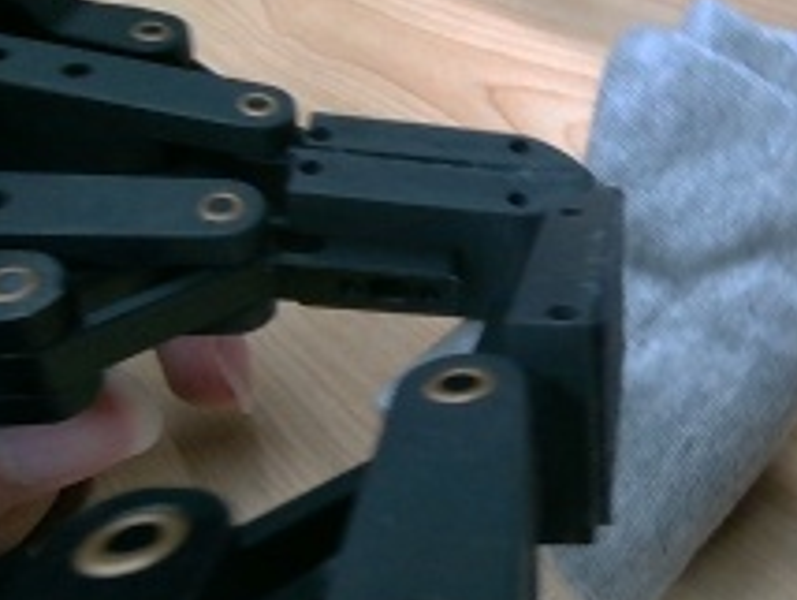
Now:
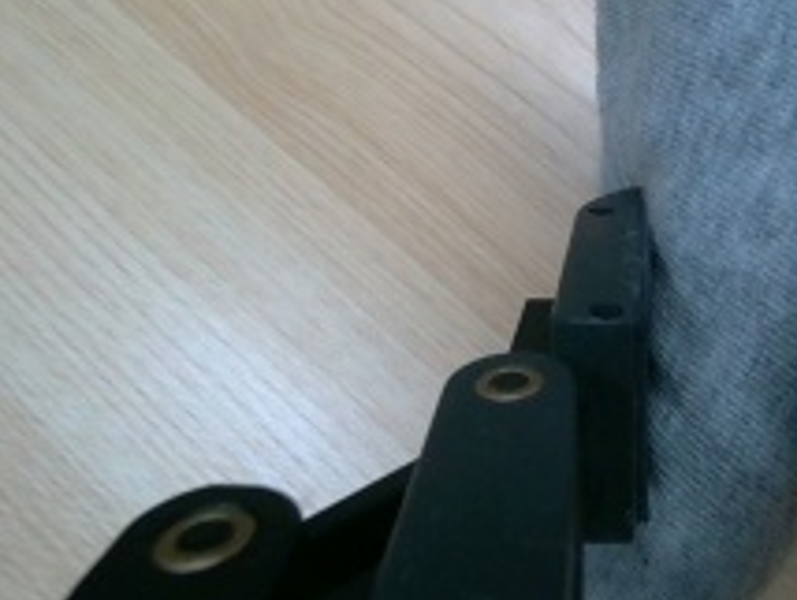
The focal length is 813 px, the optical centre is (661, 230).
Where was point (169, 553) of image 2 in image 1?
on the gripper
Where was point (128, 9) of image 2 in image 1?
hidden
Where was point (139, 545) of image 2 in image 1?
on the gripper
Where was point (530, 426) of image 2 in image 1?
on the gripper
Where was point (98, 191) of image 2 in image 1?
hidden
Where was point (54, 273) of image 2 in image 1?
out of view
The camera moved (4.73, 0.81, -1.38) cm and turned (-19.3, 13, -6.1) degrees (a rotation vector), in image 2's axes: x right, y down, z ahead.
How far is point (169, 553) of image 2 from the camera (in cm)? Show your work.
In image 1: it moves with the camera, so can't triangulate
Depth by eye ≈ 5.5 cm
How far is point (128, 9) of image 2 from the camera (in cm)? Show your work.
In image 1: hidden, so can't triangulate
Depth by eye ≈ 16.1 cm
